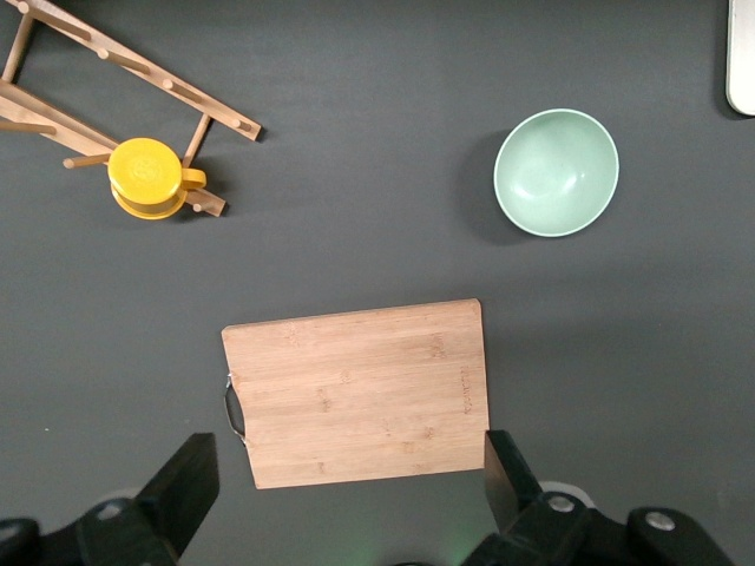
**Is my end effector aligned on the cutting board at (368,394) inside 0.05 metres?**
No

**Would the gripper still be short of the cutting board at (368,394) after advancing 0.83 metres in the direction it points?**
No

